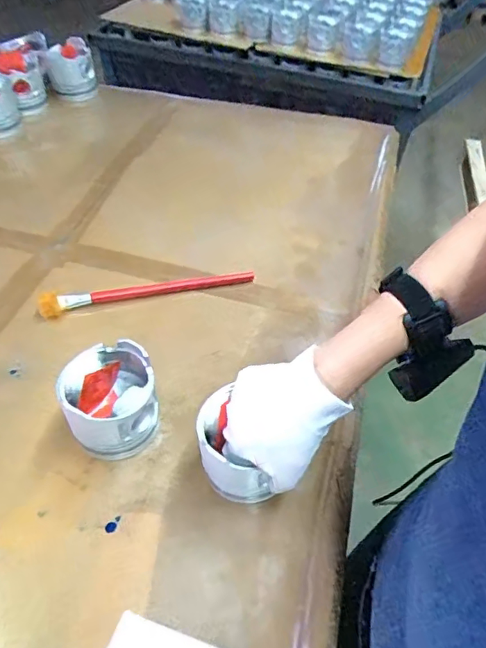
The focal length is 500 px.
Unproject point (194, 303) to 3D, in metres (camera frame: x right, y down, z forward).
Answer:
(-0.066, -0.028, 0.671)

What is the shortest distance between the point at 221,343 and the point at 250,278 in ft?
0.38

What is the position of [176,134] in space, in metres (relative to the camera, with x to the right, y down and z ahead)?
(-0.128, -0.367, 0.958)

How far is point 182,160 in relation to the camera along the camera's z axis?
917mm

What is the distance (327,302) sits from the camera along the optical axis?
679 millimetres

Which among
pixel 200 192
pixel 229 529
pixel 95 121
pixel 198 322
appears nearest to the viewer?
pixel 229 529

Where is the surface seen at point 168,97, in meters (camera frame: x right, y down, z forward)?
(-0.158, -0.479, 1.049)

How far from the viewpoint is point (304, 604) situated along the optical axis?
0.43m

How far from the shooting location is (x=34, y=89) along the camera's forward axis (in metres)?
0.99

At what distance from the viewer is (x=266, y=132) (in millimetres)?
978

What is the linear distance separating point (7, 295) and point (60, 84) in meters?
0.60

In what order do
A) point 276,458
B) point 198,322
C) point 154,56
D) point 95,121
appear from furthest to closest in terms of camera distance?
point 154,56 > point 95,121 > point 198,322 > point 276,458

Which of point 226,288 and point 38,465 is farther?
point 226,288

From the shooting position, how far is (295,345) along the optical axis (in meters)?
0.64

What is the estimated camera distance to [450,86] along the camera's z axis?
5.268 feet

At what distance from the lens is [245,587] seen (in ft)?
1.45

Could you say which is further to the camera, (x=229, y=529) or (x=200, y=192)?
(x=200, y=192)

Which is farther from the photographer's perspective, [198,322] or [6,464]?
[198,322]

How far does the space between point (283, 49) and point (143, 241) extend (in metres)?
1.17

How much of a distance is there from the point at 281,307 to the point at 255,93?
121.5 cm

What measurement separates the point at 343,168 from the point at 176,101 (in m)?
0.39

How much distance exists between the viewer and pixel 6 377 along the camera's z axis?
58.1cm

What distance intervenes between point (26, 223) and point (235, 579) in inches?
24.36
